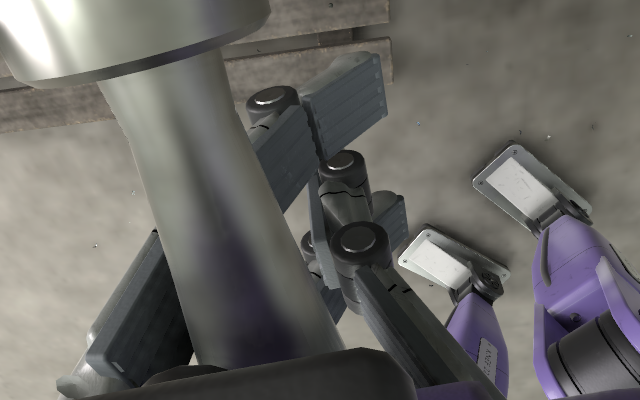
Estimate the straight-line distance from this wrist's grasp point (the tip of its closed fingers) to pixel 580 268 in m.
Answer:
0.400

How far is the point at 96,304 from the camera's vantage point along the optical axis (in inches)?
37.35

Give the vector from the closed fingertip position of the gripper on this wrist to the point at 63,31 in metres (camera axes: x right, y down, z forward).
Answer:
(-0.019, -0.003, -0.117)

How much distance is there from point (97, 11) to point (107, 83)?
1.2cm

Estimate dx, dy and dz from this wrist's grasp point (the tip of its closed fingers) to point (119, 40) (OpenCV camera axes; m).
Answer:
(-0.014, -0.003, -0.116)

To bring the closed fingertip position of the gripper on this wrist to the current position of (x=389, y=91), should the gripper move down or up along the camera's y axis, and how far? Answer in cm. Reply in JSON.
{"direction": "up", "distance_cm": 16.0}

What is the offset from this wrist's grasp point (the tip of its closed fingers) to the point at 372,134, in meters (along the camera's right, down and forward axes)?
(0.091, -0.098, 0.557)

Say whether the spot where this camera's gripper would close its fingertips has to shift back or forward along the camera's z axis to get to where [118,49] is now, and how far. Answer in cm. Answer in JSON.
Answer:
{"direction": "back", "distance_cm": 11.6}

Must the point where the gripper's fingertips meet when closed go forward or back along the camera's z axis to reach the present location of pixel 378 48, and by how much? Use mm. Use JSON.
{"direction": "forward", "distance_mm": 419}

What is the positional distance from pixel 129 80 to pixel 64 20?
0.010m

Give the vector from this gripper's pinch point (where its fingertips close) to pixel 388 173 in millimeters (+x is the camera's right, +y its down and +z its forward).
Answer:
(123, -35, 594)

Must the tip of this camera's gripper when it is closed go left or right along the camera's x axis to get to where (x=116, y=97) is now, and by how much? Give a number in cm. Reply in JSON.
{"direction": "left", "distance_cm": 2.0}

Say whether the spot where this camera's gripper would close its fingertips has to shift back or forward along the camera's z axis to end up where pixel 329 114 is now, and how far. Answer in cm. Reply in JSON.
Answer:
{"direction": "back", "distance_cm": 3.7}

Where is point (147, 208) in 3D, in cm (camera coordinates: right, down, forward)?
(-32.7, 1.6, 80.9)

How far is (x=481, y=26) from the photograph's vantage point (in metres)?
0.618

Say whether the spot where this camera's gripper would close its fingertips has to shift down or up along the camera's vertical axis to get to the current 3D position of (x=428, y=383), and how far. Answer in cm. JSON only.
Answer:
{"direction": "down", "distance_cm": 4.4}

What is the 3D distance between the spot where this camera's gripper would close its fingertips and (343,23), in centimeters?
46.2

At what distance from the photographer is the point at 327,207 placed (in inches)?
4.68

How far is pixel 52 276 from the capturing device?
2.989ft
